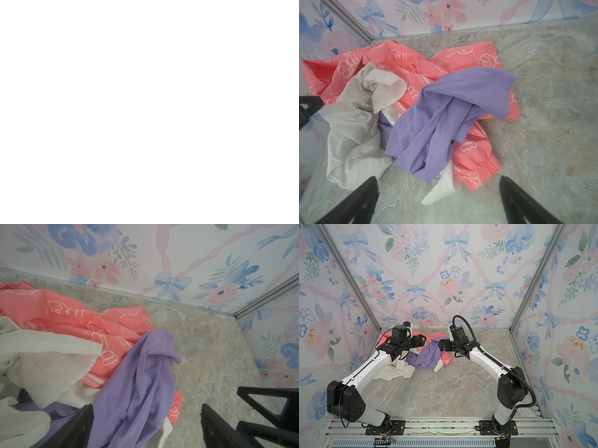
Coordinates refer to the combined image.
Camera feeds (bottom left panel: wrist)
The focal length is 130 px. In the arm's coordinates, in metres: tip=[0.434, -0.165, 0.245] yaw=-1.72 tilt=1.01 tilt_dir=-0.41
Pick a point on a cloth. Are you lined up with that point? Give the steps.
Cloth: pixel (140, 375)
Where the gripper would land if it went straight down: (111, 411)
Gap right in the picture ≈ 0.039 m
Gap up in the picture ≈ 0.054 m
Picture right, in the arm's axes = (cos(yaw), sin(yaw)) = (cos(-1.72), sin(-1.72)) = (-0.149, -0.989)
Picture up, in the arm's axes = (-sin(yaw), cos(yaw)) = (0.989, -0.149)
Move = gap right × picture right + gap up × picture up = 0.039 × (-0.149, -0.989) + 0.054 × (0.989, -0.149) = (0.048, -0.047) m
Target = tip + move = (0.434, -0.165) + (0.048, -0.047) = (0.482, -0.212) m
Length of the move = √(0.048² + (-0.047)²) = 0.067 m
Lined up (within 0.02 m)? 0.067 ≥ 0.02, so no
